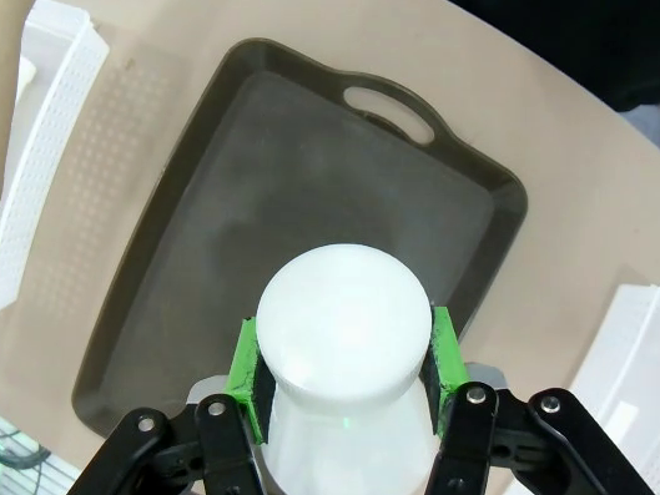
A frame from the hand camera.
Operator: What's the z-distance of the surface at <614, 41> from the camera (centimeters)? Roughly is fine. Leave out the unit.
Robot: 32
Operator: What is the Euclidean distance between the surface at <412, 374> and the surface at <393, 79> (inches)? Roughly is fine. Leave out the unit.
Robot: 12
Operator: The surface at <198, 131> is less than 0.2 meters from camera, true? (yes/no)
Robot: No
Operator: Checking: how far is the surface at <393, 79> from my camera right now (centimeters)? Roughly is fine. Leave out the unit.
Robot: 38
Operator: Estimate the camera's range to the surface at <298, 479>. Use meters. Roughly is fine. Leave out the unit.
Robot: 0.14
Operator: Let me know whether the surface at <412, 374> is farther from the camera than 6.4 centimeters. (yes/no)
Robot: Yes
